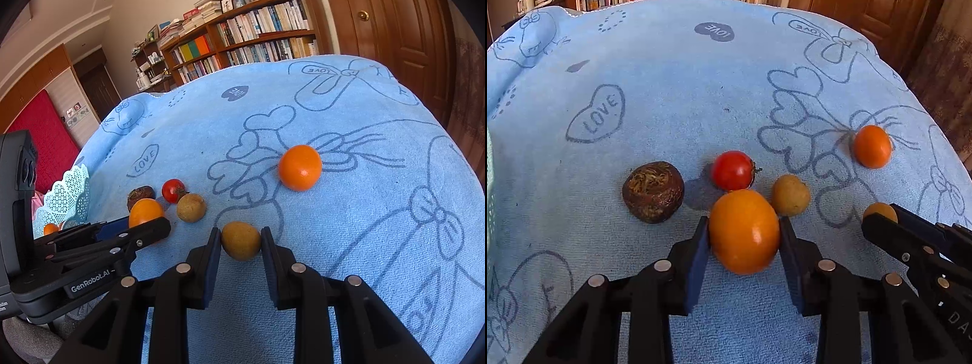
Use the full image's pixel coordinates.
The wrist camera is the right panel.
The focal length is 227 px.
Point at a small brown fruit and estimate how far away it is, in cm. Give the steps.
Location: (790, 195)
Edges: (774, 182), (804, 211)
Apparent size = sqrt((804 - 774)^2 + (211 - 182)^2) = 42 px
Real size: about 2.6 cm
Distance = focal length * real size / apparent size = 227 * 2.6 / 42 = 14.1 cm
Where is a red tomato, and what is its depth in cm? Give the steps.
Location: (732, 170)
Edges: (710, 174), (755, 167)
Apparent size = sqrt((755 - 710)^2 + (174 - 167)^2) = 46 px
Real size: about 3.0 cm
Distance = focal length * real size / apparent size = 227 * 3.0 / 46 = 14.8 cm
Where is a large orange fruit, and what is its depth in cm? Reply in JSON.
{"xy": [744, 231], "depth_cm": 9.9}
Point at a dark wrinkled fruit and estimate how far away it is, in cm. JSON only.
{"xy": [653, 191], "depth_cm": 12.2}
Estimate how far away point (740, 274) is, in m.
0.11
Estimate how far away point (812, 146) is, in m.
0.19
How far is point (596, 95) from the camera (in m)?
0.19
